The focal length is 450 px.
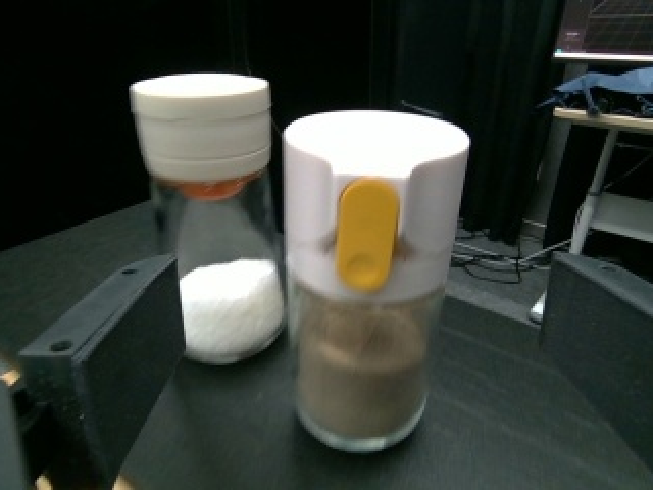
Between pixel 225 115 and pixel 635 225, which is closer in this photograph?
pixel 225 115

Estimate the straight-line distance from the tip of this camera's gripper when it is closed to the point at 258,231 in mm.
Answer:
112

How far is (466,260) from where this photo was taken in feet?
6.530

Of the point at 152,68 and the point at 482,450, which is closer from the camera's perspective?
the point at 482,450

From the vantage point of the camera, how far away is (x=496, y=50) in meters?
1.682

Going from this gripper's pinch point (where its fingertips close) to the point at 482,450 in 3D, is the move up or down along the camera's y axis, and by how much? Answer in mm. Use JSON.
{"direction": "down", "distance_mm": 80}

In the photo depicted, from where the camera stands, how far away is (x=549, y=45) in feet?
5.234

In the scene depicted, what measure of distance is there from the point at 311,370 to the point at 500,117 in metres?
1.861

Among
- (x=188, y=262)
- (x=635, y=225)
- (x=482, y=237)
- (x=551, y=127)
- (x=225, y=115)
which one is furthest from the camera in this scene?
(x=482, y=237)

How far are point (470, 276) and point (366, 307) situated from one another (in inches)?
72.46

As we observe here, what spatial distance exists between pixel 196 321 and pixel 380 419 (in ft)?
0.325

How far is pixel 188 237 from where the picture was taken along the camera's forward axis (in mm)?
203

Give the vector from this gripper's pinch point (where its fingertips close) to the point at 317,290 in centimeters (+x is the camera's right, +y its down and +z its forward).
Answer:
(-1.1, 0.9, 3.3)

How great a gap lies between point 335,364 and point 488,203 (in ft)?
6.596

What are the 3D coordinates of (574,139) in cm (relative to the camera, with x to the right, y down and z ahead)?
(95.2, -40.4, 170.4)

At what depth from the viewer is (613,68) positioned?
60.80 inches

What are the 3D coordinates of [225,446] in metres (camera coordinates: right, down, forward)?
(-0.042, 0.083, 0.183)

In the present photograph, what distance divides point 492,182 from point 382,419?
195.5 cm

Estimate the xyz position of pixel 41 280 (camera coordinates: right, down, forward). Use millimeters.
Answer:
(-189, 24, 291)

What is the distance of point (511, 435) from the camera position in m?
0.195

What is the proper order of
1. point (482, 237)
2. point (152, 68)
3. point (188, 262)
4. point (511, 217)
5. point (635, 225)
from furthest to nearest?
1. point (482, 237)
2. point (511, 217)
3. point (635, 225)
4. point (152, 68)
5. point (188, 262)

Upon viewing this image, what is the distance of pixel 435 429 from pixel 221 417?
0.312 ft

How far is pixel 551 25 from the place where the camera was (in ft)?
5.093

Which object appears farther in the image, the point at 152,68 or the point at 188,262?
the point at 152,68

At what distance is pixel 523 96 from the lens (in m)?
1.695

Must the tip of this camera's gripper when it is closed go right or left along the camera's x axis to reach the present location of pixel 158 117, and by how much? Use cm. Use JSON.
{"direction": "left", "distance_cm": 7.5}

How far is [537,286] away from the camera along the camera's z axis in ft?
5.973
